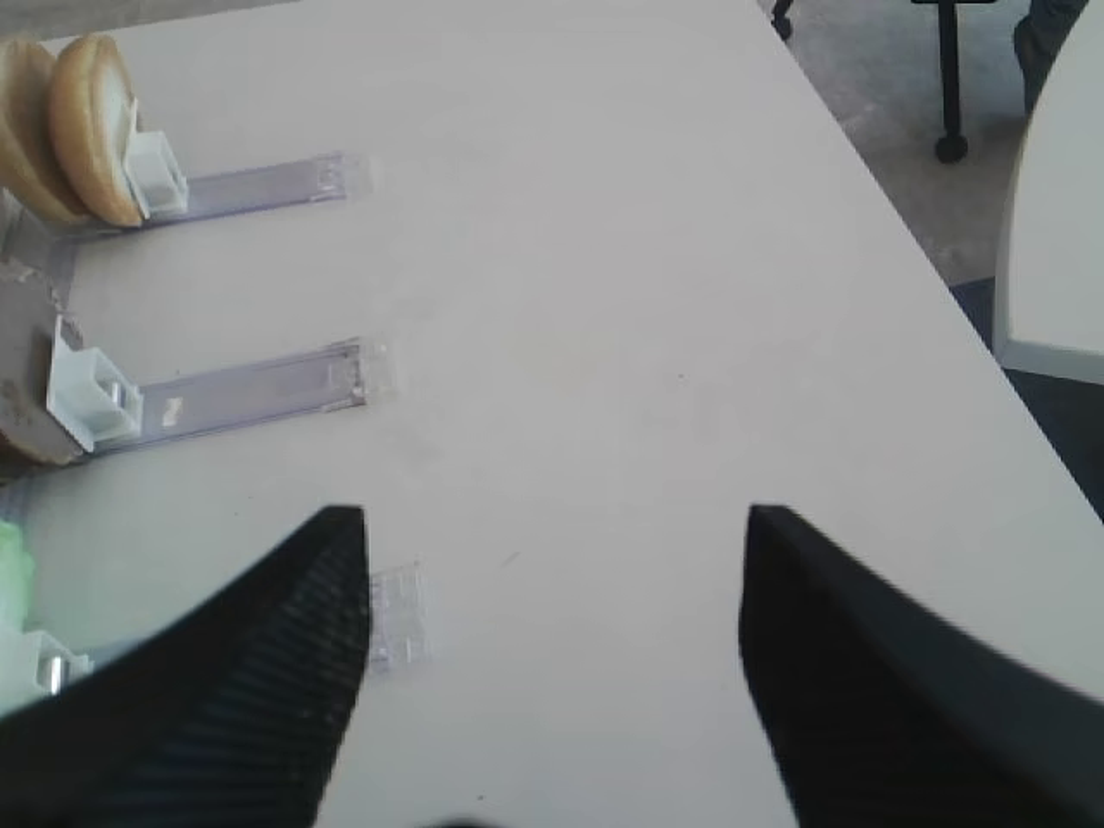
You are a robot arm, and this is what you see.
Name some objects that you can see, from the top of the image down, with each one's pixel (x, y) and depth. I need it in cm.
bread bun: [90, 102]; 39.6 cm
black chair base: [953, 147]; 166.9 cm
bread bun: [30, 169]; 40.4 cm
clear plastic strip: [330, 176]; 49.0 cm
white plastic clip: [157, 185]; 46.3 cm
clear plastic strip: [357, 371]; 40.2 cm
white plastic clip: [88, 395]; 35.6 cm
clear plastic strip: [14, 497]; 36.7 cm
clear plastic strip: [401, 640]; 32.1 cm
white plastic clip: [35, 664]; 28.1 cm

